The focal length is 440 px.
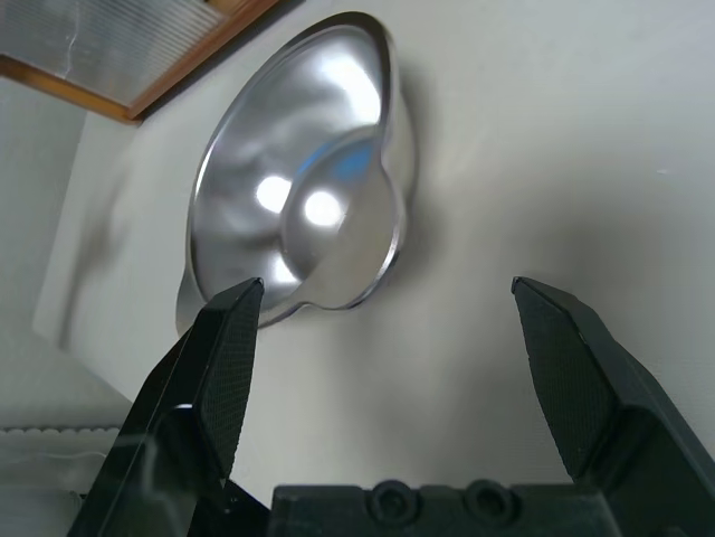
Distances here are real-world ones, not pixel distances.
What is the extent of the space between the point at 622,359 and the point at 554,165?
0.076 meters

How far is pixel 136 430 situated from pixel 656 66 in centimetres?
14.7

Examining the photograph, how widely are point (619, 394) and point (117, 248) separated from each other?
475 millimetres

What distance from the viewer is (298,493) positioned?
2.50 inches

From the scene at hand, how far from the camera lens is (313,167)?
213 mm

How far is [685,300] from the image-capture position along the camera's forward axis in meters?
0.100

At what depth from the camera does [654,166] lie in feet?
0.367

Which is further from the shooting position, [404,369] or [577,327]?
[404,369]

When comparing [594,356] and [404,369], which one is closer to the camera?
[594,356]

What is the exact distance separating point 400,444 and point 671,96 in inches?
5.12

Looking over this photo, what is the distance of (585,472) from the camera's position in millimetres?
76

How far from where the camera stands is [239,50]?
1.068 ft

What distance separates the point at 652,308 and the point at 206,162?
0.667 ft

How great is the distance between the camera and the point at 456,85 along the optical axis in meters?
0.165

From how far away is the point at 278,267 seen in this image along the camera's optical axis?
0.696ft

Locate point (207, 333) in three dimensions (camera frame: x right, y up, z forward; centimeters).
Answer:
(-2.6, -1.2, 7.9)

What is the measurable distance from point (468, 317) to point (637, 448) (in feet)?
0.245

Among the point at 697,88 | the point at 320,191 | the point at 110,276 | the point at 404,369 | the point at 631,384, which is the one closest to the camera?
the point at 631,384

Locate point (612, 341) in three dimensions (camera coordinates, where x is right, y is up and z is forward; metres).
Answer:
(0.046, -0.013, 0.077)

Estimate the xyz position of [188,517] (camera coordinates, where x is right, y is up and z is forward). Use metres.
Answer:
(-0.027, -0.041, 0.071)

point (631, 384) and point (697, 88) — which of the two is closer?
point (631, 384)

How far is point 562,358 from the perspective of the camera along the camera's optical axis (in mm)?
84

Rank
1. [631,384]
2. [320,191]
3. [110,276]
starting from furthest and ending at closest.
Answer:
[110,276] > [320,191] > [631,384]
